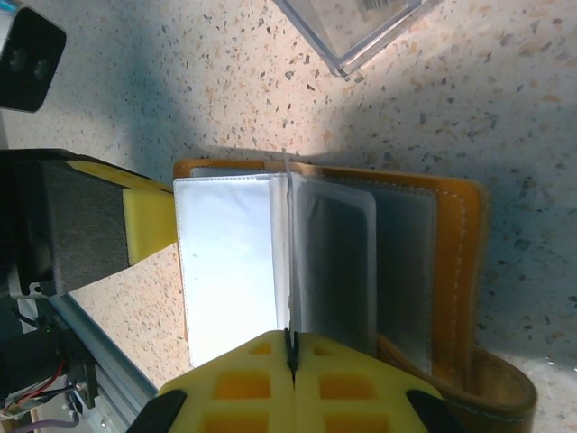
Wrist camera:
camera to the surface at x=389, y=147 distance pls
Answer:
4.5 inches or so.
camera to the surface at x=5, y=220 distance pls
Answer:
5.9 inches or so.
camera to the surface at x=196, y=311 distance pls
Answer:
6.3 inches or so.
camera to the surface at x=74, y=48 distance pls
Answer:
11.0 inches or so.
